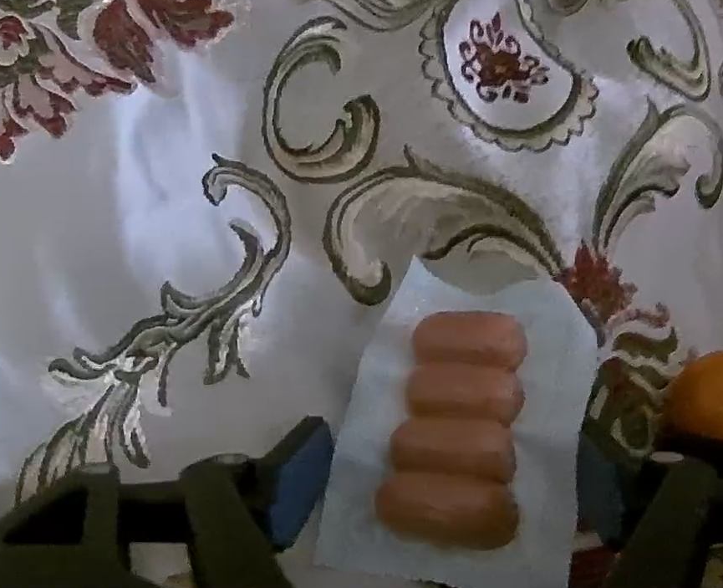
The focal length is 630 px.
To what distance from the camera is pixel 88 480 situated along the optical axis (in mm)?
93

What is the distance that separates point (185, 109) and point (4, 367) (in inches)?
4.01

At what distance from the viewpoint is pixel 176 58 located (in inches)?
7.72

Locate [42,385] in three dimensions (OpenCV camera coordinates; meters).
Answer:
(-0.086, 0.024, 0.150)

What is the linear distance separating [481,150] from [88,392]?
13.8 centimetres

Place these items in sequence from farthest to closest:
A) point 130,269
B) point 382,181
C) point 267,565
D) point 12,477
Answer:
point 382,181 > point 130,269 > point 12,477 > point 267,565

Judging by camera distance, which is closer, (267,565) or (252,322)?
(267,565)

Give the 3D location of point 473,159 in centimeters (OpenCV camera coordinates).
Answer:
(3.5, -4.2, 18.9)

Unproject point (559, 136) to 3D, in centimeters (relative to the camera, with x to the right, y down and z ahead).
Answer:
(6.5, -5.2, 19.4)

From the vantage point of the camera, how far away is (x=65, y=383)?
0.153 metres

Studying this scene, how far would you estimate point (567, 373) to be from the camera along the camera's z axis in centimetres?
15.4

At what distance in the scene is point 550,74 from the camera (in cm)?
20.6

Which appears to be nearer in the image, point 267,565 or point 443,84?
point 267,565

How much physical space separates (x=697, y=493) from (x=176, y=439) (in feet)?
0.412

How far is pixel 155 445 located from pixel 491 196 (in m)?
0.121

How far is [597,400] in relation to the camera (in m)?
0.181

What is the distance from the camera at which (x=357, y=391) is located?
6.47 inches

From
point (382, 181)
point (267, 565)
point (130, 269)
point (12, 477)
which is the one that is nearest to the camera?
point (267, 565)

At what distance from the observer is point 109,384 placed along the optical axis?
0.158m

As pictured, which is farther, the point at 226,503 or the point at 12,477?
the point at 12,477

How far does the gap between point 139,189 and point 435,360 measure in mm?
101

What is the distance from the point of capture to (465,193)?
18.5cm

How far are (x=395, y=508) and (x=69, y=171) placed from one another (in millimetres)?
130
